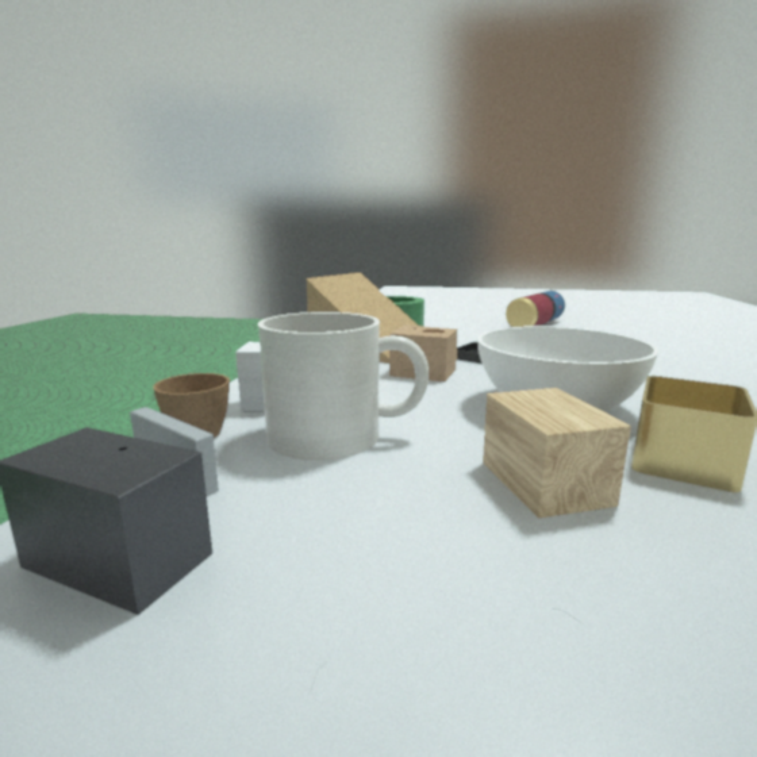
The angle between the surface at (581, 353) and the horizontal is 67 deg.
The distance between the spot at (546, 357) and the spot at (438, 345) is 109 mm.
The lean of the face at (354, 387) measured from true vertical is 0 deg.
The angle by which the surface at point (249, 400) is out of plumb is 0 deg.
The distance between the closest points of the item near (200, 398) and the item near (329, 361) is 28 mm.
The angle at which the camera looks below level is 17 deg.
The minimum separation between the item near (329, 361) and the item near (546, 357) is 68 mm.
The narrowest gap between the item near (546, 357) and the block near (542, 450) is 36 mm.
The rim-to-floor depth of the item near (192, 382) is 36 mm.
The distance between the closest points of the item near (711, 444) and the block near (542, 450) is 41 mm.
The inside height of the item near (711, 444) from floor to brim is 46 mm.
